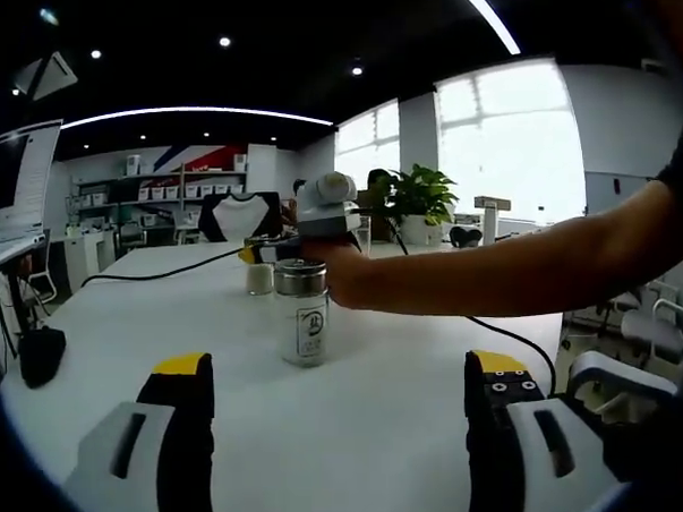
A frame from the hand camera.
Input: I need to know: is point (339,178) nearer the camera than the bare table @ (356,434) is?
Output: no
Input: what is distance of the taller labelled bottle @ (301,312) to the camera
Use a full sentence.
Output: The taller labelled bottle @ (301,312) has a depth from the camera of 18 cm.
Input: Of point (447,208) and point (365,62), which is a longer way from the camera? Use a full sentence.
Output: In terms of distance to the camera, between point (447,208) and point (365,62) the larger belongs to point (365,62).
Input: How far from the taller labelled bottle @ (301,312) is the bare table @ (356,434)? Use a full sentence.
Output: From the bare table @ (356,434) to the taller labelled bottle @ (301,312) it is 10 cm.
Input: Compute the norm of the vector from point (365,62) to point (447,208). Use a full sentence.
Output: Taking depth into account, point (365,62) and point (447,208) are 248 cm apart.
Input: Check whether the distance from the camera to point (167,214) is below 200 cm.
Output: no
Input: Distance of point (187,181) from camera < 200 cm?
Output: no
